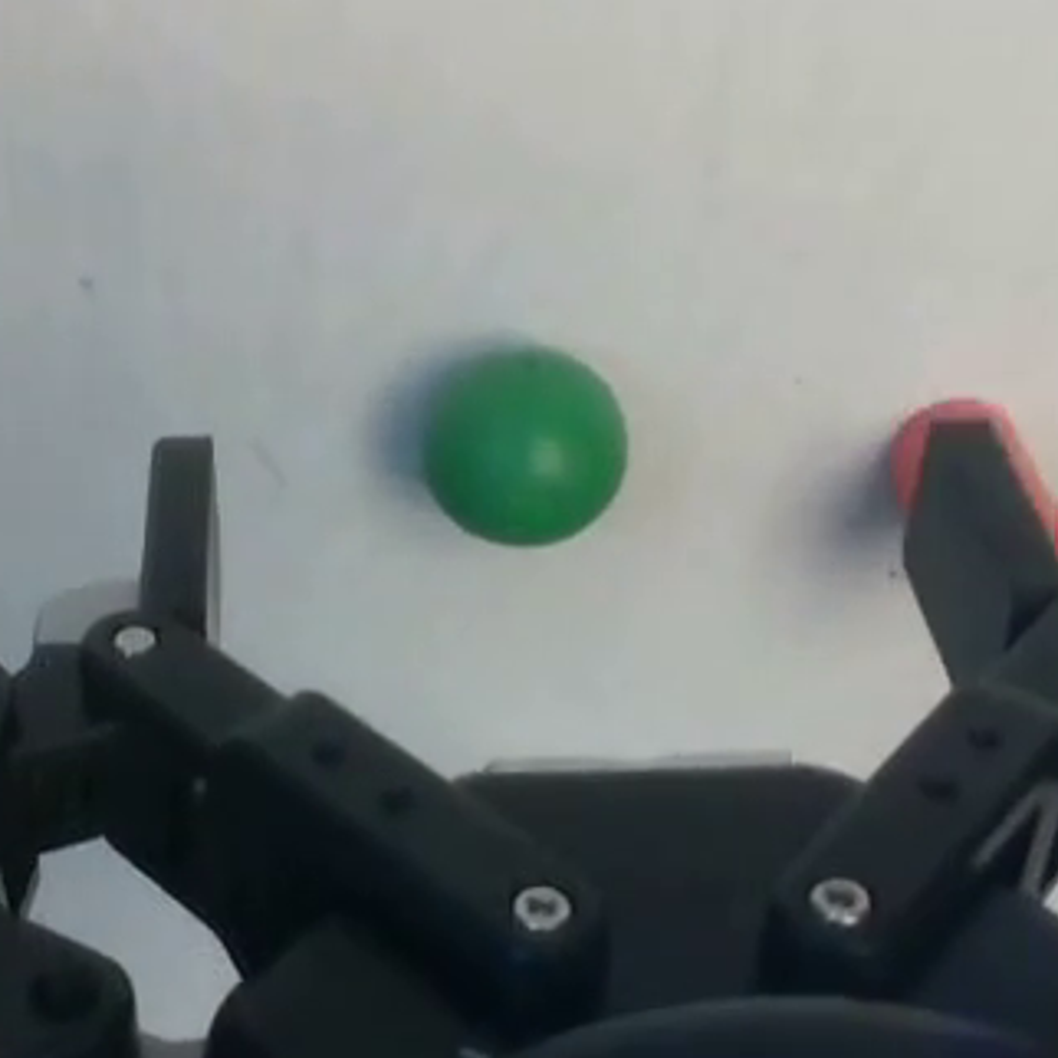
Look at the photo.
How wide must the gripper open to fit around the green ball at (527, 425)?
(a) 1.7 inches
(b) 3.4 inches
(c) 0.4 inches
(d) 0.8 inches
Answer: a
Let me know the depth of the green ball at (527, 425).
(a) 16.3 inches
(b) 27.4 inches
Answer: a
